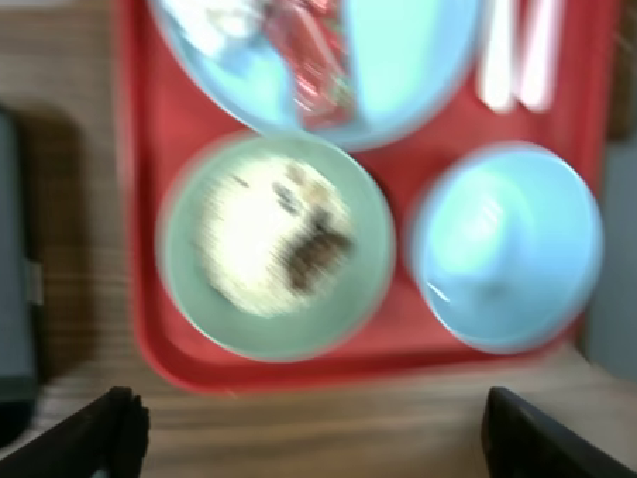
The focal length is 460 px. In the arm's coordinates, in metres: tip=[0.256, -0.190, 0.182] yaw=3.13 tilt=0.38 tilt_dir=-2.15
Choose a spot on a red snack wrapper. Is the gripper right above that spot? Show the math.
Red snack wrapper: pixel (303, 26)
Where the gripper would land: (249, 266)
Offset right in the picture ≈ 0.030 m
Offset up in the picture ≈ 0.136 m
Picture right, in the arm's axes = (cos(yaw), sin(yaw)) = (cos(3.13), sin(3.13)) = (-1.000, 0.012)
Picture up, in the arm's axes = (-sin(yaw), cos(yaw)) = (-0.012, -1.000)
Move = offset right × picture right + offset up × picture up = 0.030 × (-1.000, 0.012) + 0.136 × (-0.012, -1.000) = (-0.032, -0.136) m
New position = tip + move = (0.256, -0.190) + (-0.032, -0.136) = (0.224, -0.326) m
Distance to move = √((-0.032)² + (-0.136)²) = 0.140 m
Lined up (within 0.02 m)? 0.140 ≥ 0.02, so no
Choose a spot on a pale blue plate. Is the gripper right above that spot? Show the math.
Pale blue plate: pixel (413, 33)
Where the gripper would land: (249, 266)
Offset right in the picture ≈ 0.100 m
Offset up in the picture ≈ 0.141 m
Picture right, in the arm's axes = (cos(yaw), sin(yaw)) = (cos(3.13), sin(3.13)) = (-1.000, 0.012)
Picture up, in the arm's axes = (-sin(yaw), cos(yaw)) = (-0.012, -1.000)
Move = offset right × picture right + offset up × picture up = 0.100 × (-1.000, 0.012) + 0.141 × (-0.012, -1.000) = (-0.102, -0.140) m
New position = tip + move = (0.256, -0.190) + (-0.102, -0.140) = (0.154, -0.330) m
Distance to move = √((-0.102)² + (-0.140)²) = 0.173 m
Lined up (within 0.02 m)? 0.173 ≥ 0.02, so no
